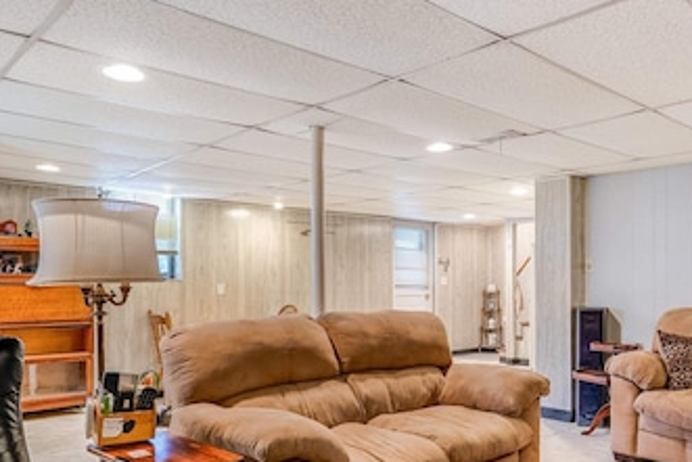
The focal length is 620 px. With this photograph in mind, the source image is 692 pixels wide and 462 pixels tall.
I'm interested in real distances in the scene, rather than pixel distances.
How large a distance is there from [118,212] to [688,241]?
426 centimetres

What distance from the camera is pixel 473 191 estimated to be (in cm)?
645

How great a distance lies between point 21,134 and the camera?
14.5 feet

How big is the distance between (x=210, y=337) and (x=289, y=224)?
17.7 ft

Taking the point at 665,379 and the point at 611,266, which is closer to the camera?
the point at 665,379

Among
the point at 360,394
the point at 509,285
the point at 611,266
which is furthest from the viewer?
the point at 509,285

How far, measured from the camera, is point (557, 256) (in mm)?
5414

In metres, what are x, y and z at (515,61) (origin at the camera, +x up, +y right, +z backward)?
(0.73, 0.75, -2.68)

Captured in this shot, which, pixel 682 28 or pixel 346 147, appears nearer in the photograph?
pixel 682 28

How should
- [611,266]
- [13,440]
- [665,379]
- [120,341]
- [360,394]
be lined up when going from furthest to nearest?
1. [120,341]
2. [611,266]
3. [665,379]
4. [360,394]
5. [13,440]

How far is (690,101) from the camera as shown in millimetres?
3120

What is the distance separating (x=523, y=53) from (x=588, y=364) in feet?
11.3

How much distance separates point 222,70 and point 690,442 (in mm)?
3434

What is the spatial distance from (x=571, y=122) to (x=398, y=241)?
5942 millimetres

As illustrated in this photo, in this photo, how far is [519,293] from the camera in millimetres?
9074

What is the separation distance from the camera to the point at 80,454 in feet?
15.0

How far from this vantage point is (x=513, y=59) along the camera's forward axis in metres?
2.65

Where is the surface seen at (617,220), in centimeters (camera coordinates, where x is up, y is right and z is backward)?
(9, 241, -519)

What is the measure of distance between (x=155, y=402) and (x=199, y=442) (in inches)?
9.7

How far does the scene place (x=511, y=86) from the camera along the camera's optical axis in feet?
9.87

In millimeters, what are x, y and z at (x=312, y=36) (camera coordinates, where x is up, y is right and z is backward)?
(752, -112, -2533)

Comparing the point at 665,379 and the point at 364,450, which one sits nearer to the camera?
the point at 364,450

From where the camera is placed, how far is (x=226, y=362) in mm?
2956
